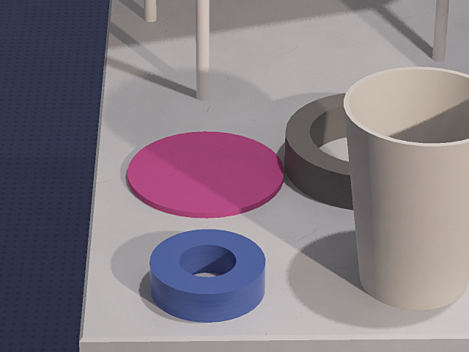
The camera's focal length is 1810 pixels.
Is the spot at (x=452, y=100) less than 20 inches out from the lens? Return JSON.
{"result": false}
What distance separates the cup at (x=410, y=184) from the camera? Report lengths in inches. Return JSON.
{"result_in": 37.4}
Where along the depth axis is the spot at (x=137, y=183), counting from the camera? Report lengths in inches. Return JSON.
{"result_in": 43.6}
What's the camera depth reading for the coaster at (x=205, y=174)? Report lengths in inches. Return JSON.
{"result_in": 44.0}
